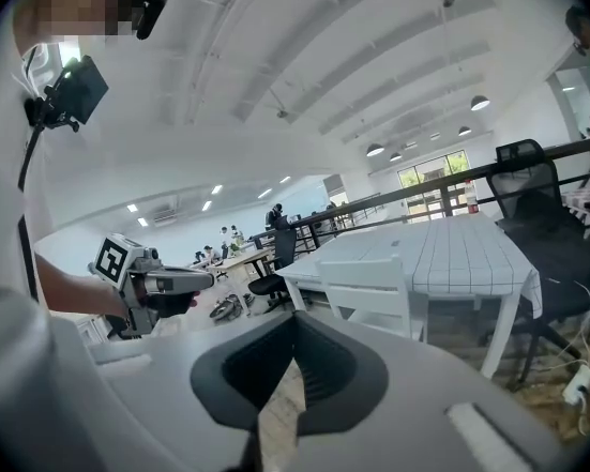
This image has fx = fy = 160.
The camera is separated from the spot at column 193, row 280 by 22 cm.
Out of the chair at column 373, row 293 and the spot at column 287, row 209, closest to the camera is the chair at column 373, row 293.
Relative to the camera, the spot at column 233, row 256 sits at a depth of 295 cm.
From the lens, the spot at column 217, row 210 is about 545 cm away.
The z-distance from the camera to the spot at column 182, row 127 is 239 cm.
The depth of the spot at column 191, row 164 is 250 cm.
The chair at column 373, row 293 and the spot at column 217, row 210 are 588 cm apart.
